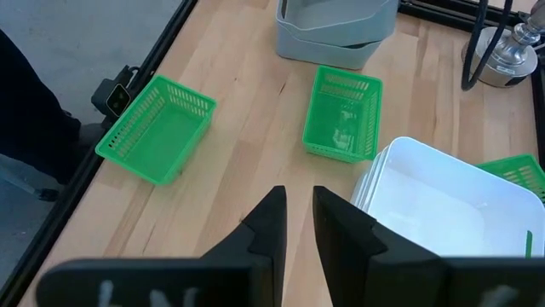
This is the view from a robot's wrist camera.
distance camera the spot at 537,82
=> 56 cm
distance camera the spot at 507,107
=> 54 cm
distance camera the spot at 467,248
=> 39 cm
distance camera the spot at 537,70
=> 57 cm
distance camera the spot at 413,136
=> 50 cm
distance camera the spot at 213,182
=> 44 cm
